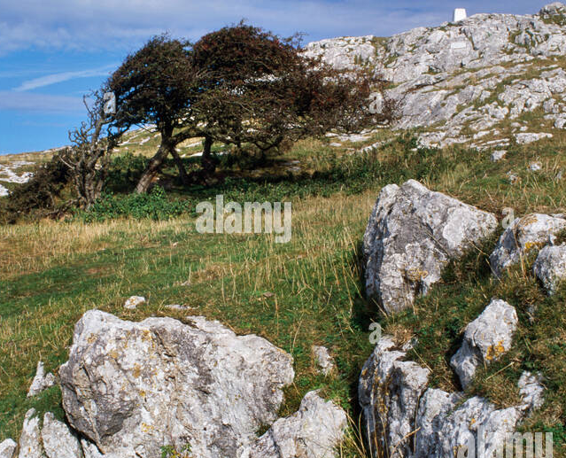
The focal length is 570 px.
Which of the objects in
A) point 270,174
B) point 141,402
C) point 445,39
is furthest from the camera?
point 445,39

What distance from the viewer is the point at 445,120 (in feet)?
119

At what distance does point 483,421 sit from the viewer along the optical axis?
5.53 m

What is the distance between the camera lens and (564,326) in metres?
6.26

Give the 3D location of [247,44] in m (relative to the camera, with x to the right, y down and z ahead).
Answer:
(-1.93, -9.58, 30.44)

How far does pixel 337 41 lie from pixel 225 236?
4914 cm

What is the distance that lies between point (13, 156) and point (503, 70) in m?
35.6

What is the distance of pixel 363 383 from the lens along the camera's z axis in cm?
778

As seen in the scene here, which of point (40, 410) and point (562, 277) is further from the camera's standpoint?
point (40, 410)

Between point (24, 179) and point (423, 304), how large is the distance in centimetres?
3080

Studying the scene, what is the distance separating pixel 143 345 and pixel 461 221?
17.9ft

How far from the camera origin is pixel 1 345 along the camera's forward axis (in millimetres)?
12111

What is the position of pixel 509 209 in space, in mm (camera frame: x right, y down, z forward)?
(3604, -295, 9483)

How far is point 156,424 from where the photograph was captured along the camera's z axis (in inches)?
325

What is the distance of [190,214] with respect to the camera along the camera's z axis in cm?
2466

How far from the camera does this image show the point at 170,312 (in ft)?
31.6

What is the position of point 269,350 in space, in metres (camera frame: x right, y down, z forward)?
(-0.22, 1.88, 8.77)

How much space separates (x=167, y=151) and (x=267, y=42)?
7668 millimetres

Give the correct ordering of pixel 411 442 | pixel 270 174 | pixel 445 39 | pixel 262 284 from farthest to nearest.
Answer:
pixel 445 39, pixel 270 174, pixel 262 284, pixel 411 442

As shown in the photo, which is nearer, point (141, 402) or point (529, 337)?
point (529, 337)

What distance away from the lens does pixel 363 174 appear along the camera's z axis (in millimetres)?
26932

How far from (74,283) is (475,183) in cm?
1158

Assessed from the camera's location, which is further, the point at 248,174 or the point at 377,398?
the point at 248,174
